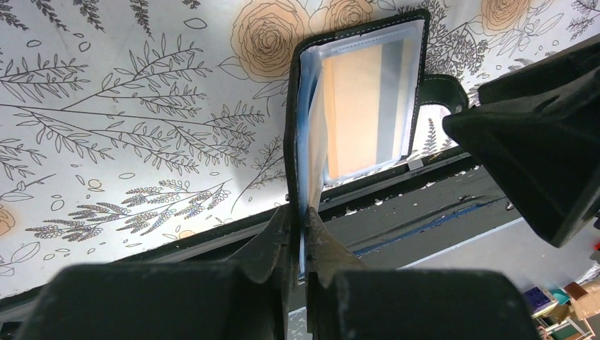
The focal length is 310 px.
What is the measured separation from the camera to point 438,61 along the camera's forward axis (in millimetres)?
191

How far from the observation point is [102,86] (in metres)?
0.136

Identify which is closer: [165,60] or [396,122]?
[165,60]

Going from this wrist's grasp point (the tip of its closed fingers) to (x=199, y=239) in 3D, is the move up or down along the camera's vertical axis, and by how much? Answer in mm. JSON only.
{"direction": "down", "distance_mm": 28}

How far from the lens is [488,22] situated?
185mm

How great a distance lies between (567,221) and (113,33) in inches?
7.77

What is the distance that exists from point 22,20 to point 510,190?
8.51 inches

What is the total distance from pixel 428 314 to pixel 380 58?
0.529ft

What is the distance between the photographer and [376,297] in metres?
0.032

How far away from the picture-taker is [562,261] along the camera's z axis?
0.558m

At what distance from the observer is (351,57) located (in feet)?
0.530

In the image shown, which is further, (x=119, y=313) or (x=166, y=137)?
(x=166, y=137)

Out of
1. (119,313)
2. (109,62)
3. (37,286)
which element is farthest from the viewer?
(37,286)

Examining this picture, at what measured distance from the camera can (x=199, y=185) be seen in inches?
7.36

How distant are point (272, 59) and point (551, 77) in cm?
12.7

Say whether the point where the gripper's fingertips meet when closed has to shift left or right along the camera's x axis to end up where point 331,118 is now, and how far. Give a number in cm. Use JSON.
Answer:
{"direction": "right", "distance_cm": 2.0}

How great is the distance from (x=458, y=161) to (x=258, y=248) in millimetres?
237

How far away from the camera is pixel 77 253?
18.7cm

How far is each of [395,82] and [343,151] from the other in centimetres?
5.3

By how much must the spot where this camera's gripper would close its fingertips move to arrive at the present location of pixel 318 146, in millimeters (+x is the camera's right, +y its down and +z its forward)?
(10, -32, 1)

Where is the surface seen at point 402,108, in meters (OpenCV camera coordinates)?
(0.065, -0.041, 0.195)

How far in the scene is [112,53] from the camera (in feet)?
0.426

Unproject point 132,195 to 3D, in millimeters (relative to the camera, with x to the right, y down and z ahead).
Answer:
(-98, 13, 175)

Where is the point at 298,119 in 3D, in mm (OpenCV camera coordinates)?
(-1, -20, 116)

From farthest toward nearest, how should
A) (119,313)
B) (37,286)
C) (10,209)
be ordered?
(37,286), (10,209), (119,313)

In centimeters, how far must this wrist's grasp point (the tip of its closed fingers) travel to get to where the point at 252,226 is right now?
8.5

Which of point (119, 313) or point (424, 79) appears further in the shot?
point (424, 79)
